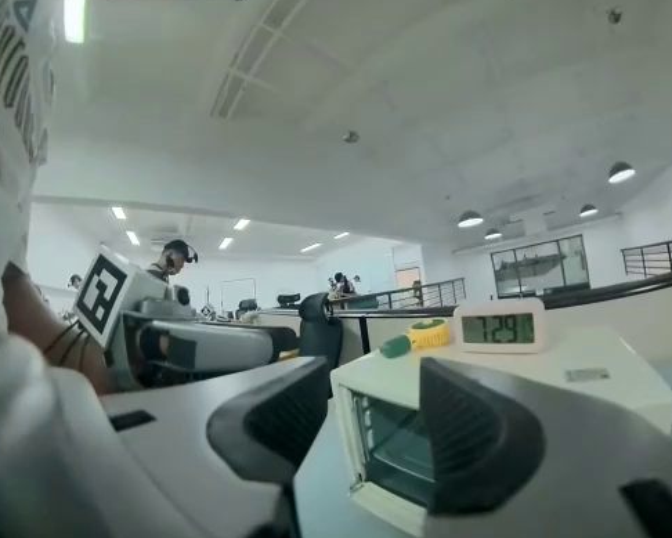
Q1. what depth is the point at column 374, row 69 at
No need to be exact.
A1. It's about 1.9 m away.

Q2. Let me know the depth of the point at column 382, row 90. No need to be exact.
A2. Maybe 2.2 m.

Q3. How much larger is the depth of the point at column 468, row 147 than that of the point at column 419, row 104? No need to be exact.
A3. Depth difference is 0.7 m.

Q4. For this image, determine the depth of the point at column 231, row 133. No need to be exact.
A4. Depth: 2.3 m.

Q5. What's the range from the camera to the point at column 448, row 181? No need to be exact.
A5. 4.1 m.

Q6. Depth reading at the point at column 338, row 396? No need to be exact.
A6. The point at column 338, row 396 sits about 0.3 m away.

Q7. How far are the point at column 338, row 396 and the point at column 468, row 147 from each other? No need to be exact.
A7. Around 4.4 m.

